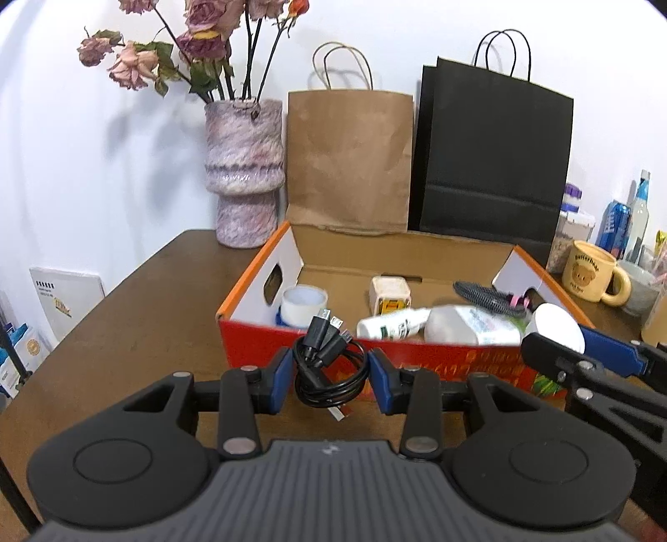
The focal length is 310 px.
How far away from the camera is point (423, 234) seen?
0.403 m

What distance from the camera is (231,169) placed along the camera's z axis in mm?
430

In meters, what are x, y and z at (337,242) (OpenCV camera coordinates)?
(0.008, -0.050, 0.422)

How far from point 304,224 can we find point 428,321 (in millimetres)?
213

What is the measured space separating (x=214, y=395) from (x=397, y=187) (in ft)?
1.488

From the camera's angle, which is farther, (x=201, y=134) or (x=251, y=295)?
(x=201, y=134)

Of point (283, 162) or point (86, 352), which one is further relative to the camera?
point (283, 162)

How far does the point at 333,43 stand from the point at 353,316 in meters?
0.441

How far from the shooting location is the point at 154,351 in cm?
27.4

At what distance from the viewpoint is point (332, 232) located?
1.365 ft

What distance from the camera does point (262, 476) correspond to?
0.049 meters

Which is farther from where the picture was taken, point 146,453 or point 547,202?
point 547,202

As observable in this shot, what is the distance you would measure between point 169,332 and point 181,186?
39.9cm

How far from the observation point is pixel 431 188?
1.426 feet

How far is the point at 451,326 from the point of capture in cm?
26.5

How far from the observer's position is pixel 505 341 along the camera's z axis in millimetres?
251

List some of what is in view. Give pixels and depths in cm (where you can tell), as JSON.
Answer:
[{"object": "black paper bag", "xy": [494, 166], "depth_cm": 41.0}, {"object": "white bottle", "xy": [394, 324], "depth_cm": 29.4}, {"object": "cream cube", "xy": [389, 294], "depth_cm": 33.4}, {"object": "coiled black USB cable", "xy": [329, 367]}, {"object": "tape roll", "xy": [303, 301], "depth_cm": 30.9}, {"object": "braided cable", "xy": [487, 294]}]

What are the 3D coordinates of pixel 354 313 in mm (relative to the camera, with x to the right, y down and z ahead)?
(26, 40, 357)
